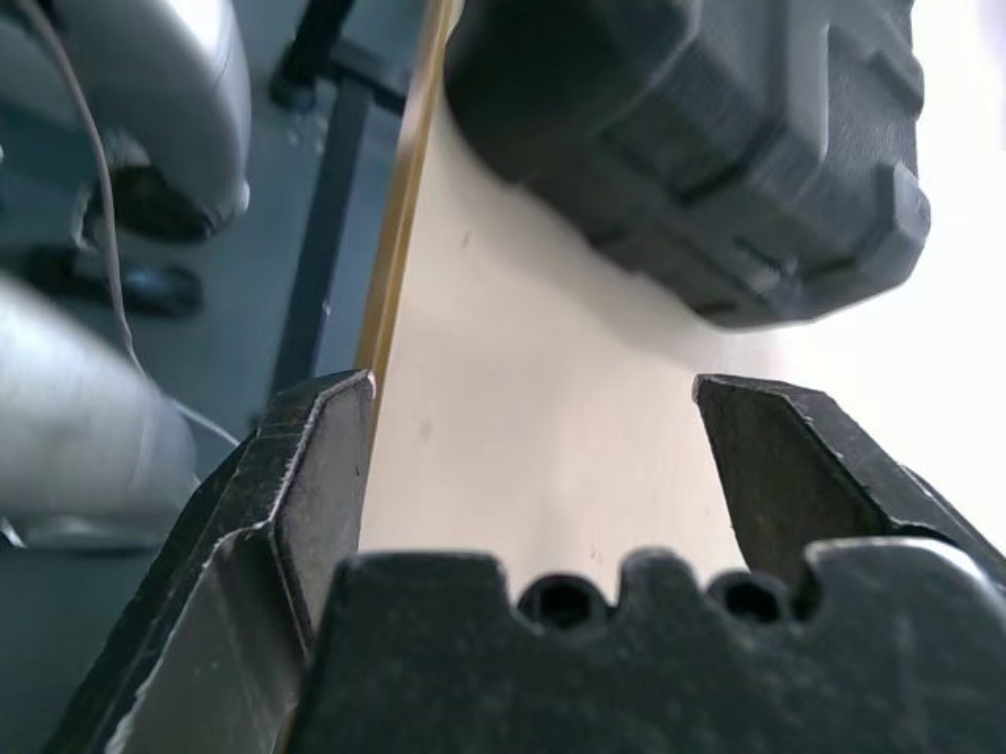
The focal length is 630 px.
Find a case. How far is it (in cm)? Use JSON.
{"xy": [708, 142], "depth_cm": 14.1}
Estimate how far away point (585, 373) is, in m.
0.18
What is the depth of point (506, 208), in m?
0.17
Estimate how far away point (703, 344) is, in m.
0.22
